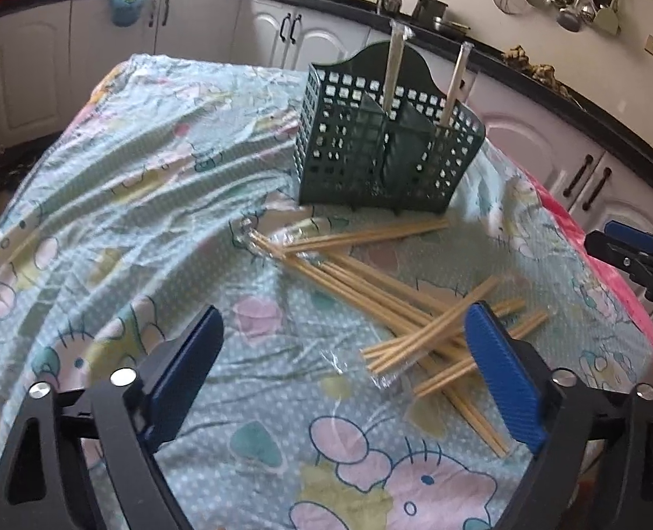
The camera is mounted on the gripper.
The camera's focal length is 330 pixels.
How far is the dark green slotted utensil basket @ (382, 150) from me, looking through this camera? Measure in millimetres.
The depth is 287 mm.

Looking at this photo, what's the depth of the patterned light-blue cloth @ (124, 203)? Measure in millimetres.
Around 252 mm.

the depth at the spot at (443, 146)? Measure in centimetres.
29.2 cm, roughly.

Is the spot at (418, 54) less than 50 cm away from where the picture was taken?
yes

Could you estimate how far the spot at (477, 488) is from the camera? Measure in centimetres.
15.7 cm.

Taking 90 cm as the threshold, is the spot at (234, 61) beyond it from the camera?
yes

